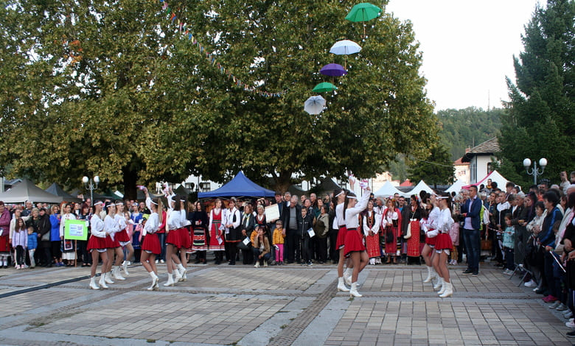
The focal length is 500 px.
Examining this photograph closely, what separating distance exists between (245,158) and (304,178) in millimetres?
4054

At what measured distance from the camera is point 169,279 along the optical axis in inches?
421

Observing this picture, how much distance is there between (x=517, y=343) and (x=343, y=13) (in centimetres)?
1917

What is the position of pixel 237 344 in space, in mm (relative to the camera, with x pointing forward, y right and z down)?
(6074, -606, 2095)

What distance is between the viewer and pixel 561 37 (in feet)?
113

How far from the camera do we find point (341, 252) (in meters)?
9.52

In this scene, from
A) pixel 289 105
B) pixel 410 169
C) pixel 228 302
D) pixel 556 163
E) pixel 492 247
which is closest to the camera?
pixel 228 302

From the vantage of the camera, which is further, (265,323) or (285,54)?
(285,54)

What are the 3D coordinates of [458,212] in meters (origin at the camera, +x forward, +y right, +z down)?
(13.38, 4.58, 1.06)

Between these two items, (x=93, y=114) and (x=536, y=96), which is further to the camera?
(x=536, y=96)

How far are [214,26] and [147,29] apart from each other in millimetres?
5391

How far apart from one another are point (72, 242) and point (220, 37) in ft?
41.6

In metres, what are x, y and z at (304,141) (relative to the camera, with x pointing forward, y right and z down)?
(23.31, 0.81, -1.46)

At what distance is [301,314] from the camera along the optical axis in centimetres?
763

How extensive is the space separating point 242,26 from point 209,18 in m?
2.03

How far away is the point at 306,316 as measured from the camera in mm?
7520

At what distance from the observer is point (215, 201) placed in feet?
52.2

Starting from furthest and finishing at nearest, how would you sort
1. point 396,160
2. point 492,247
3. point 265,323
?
point 396,160 → point 492,247 → point 265,323

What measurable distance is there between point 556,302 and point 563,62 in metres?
32.4

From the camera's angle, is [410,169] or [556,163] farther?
[410,169]

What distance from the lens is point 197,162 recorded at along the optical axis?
25.1 m

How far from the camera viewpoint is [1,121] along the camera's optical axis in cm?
2655

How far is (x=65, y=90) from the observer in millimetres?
26922
